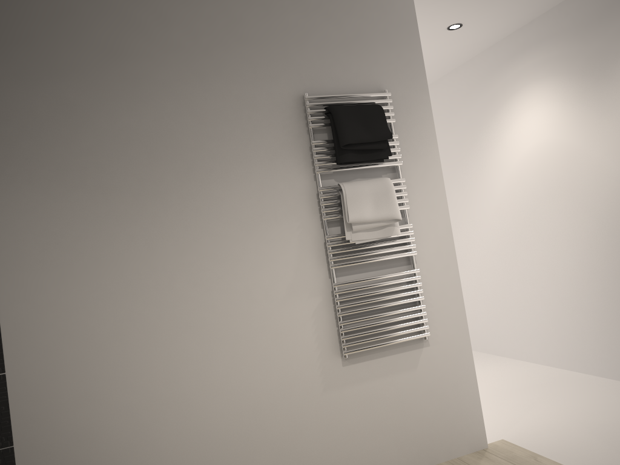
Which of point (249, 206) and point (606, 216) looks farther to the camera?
point (606, 216)

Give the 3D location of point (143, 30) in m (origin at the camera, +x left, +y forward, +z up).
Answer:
(0.75, 2.42, 0.83)

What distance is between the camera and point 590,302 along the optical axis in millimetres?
3655

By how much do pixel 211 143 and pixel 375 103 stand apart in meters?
0.86

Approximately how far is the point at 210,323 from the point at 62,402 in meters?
0.65

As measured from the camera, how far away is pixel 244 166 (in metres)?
2.50

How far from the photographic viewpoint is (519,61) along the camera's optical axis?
4.00 metres

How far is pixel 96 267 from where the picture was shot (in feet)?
7.37

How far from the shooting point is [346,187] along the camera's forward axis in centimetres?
258

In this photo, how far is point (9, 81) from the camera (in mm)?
2212

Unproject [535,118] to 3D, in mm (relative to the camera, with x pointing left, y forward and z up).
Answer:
(-1650, 3925, 706)

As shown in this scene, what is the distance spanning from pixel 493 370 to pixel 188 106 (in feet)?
10.4

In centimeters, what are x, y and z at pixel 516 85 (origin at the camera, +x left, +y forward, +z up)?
(-156, 406, 98)

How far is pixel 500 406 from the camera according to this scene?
3370mm

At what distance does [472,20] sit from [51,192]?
2910 mm

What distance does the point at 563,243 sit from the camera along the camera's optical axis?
12.5ft

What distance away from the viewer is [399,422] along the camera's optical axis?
2622 millimetres

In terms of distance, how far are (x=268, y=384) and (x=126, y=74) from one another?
1523mm

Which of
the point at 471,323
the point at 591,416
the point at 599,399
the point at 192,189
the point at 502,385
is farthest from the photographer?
the point at 471,323

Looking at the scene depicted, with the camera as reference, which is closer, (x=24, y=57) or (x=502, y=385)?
(x=24, y=57)

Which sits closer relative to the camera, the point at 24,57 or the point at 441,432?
the point at 24,57

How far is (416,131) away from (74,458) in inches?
85.5

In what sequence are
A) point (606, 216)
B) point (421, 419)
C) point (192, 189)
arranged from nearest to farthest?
1. point (192, 189)
2. point (421, 419)
3. point (606, 216)
